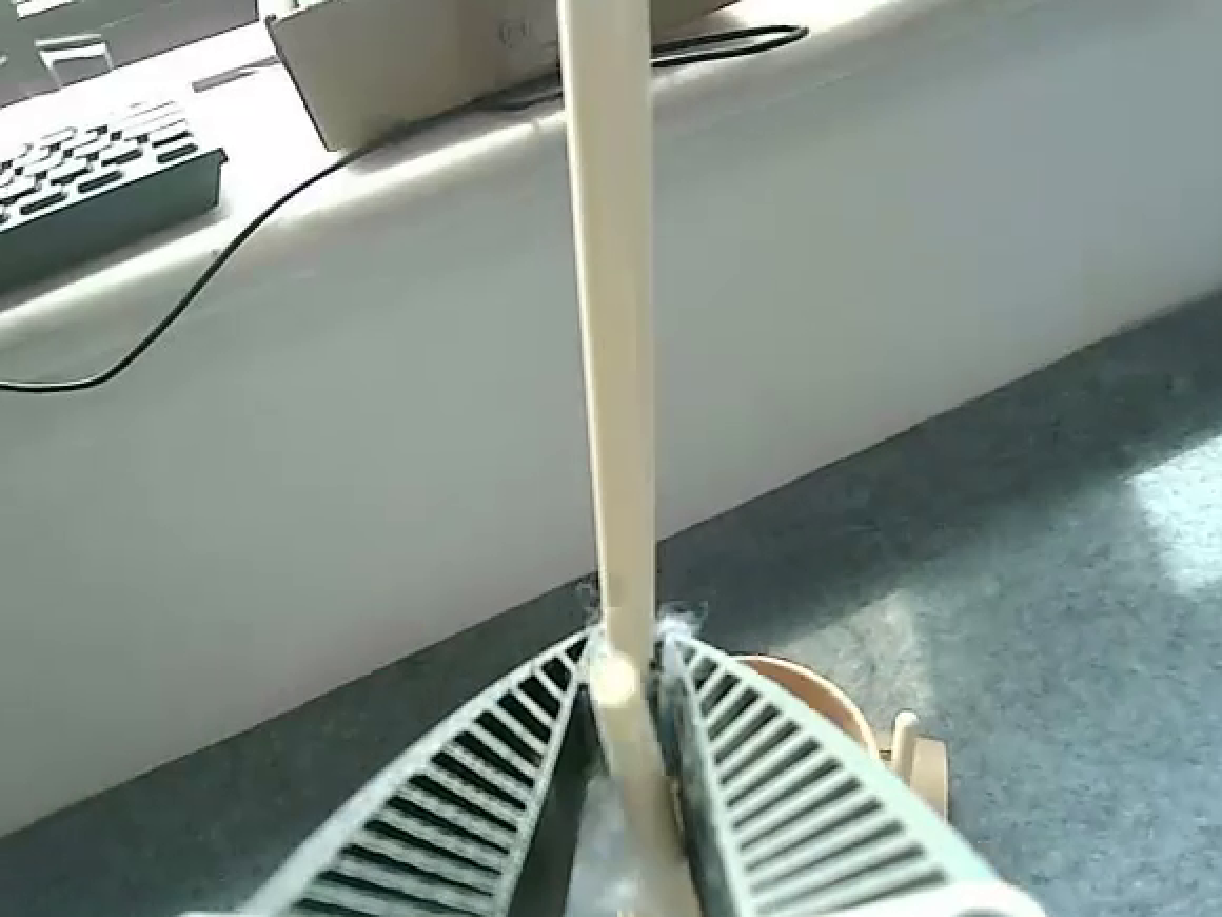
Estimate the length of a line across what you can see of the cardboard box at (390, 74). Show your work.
Real size ≈ 9.2 cm
Edge pixels: (291, 74), (540, 74)
Apparent size = 540 − 291 = 249 px
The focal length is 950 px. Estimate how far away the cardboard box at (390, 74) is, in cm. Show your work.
Depth = focal length × real size ÷ apparent size = 950 × 9.2 ÷ 249 = 35.1 cm
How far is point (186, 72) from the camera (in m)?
0.474
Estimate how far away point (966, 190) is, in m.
0.485
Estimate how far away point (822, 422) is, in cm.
55.1
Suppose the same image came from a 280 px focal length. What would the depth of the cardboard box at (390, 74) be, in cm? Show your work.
Depth = focal length × real size ÷ apparent size = 280 × 9.2 ÷ 249 = 10.3 cm
